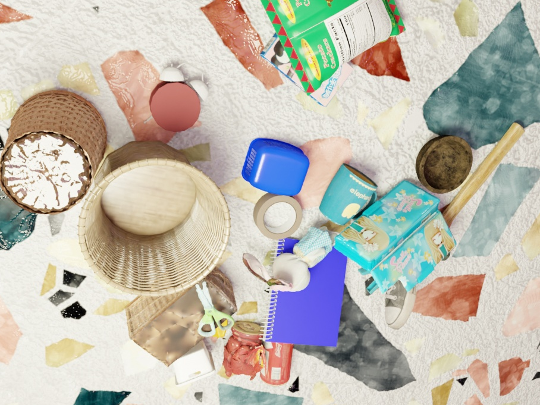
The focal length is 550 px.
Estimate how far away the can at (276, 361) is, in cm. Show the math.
Edges: (275, 342), (275, 385)
True size ≈ 9.3 cm
Apparent size = 385 - 342 = 43 px
Depth = focal length × true size / apparent size = 550 × 9.3 / 43 = 119.0 cm
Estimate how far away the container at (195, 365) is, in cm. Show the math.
Edges: (173, 372), (210, 354)
True size ≈ 8.3 cm
Apparent size = √((210 - 173)² + (372 - 354)²) = 41 px
Depth = focal length × true size / apparent size = 550 × 8.3 / 41 = 111.3 cm
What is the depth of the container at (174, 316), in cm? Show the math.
Edges: (137, 345), (226, 275)
True size ≈ 21.6 cm
Apparent size = √((226 - 137)² + (345 - 275)²) = 113 px
Depth = focal length × true size / apparent size = 550 × 21.6 / 113 = 105.1 cm
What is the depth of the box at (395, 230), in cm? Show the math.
Edges: (356, 263), (438, 198)
True size ≈ 20.4 cm
Apparent size = √((438 - 356)² + (263 - 198)²) = 105 px
Depth = focal length × true size / apparent size = 550 × 20.4 / 105 = 106.9 cm
